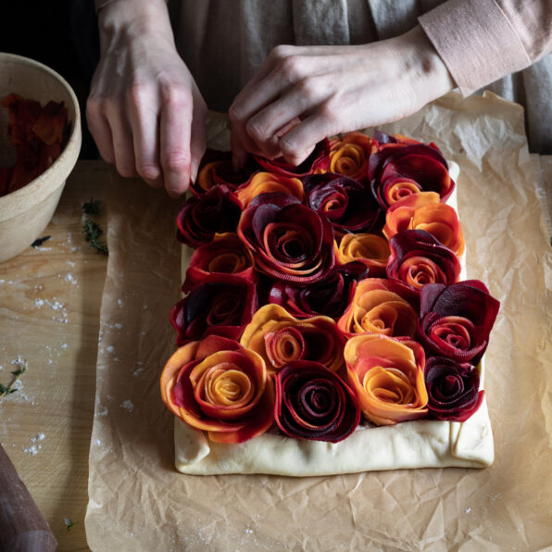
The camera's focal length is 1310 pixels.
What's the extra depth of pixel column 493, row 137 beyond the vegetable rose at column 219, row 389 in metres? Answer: 0.223 m
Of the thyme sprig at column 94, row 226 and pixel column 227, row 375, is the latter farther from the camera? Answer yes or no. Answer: no
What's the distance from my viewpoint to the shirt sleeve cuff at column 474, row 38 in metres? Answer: 1.134 m
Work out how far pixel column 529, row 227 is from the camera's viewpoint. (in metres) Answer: 1.183 m
